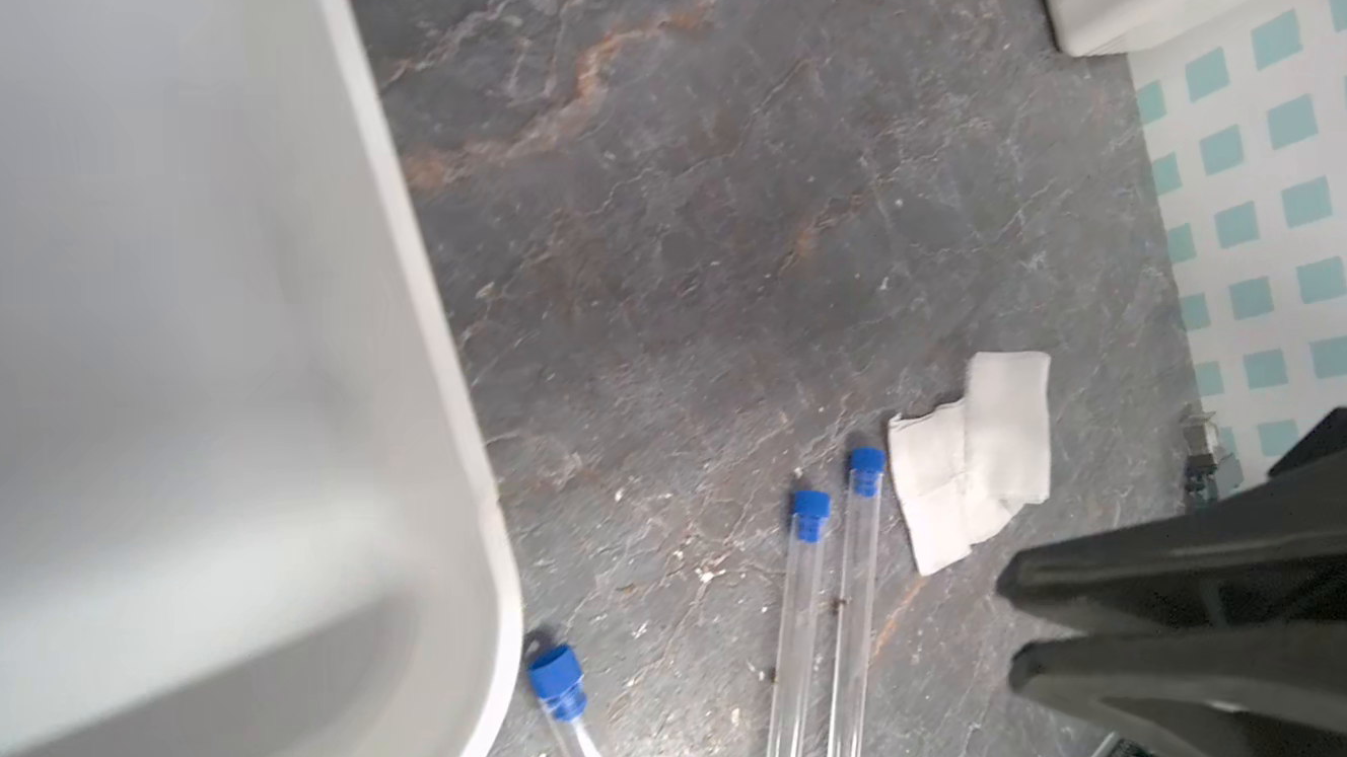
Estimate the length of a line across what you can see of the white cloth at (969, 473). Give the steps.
Physical span ≈ 9.3 cm
Endpoints: (968, 369), (970, 549)
Span in pixels = √((970 − 968)² + (549 − 369)²) = 180 px
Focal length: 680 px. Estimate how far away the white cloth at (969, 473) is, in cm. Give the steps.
Depth = focal length × physical span ÷ span in pixels = 680 × 9.3 ÷ 180 = 35.1 cm
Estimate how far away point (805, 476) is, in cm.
30.9
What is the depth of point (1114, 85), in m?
0.55
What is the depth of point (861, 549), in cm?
32.6
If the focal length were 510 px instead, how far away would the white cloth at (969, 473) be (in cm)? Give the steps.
Depth = focal length × physical span ÷ span in pixels = 510 × 9.3 ÷ 180 = 26.4 cm
